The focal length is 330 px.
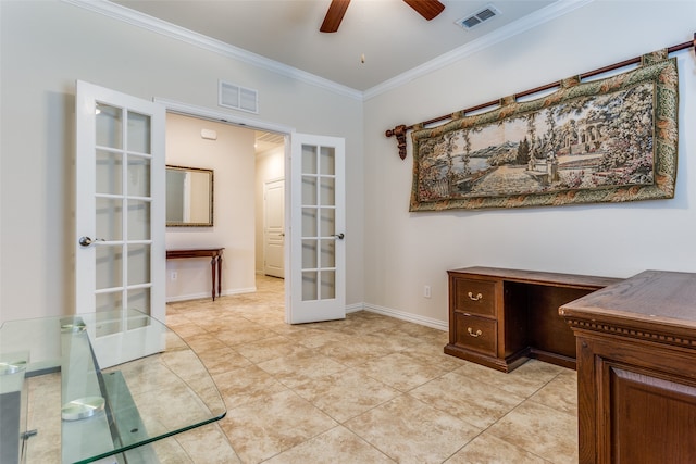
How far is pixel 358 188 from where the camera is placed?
423 cm

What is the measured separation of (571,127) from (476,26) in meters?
1.19

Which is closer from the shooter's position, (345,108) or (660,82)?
(660,82)

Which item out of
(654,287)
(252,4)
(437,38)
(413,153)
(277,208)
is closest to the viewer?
(654,287)

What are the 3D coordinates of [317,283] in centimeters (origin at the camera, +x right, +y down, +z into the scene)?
(-36, 59, 379)

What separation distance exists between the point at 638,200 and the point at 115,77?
3.96m

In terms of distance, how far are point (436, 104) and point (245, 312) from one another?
3285 millimetres

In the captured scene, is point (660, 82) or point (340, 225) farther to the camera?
point (340, 225)

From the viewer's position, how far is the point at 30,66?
2318mm

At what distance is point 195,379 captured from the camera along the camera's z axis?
1.35 m

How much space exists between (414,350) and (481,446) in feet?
4.12

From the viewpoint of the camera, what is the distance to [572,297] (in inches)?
97.7

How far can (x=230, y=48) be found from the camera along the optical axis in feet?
10.4

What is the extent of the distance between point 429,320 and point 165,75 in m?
3.42

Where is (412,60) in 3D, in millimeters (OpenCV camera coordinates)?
(672, -1784, 3424)

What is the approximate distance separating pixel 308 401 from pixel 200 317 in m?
2.41

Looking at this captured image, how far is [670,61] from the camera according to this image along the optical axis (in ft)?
6.80

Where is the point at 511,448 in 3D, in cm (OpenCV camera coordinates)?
(76, 101, 153)

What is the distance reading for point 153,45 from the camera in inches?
111

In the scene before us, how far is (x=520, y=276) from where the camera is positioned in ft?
7.84

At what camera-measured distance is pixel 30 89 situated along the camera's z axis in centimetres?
232

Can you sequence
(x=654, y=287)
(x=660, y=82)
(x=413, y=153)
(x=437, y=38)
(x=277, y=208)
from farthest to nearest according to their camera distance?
(x=277, y=208) > (x=413, y=153) > (x=437, y=38) > (x=660, y=82) > (x=654, y=287)

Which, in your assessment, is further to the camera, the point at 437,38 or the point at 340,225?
the point at 340,225
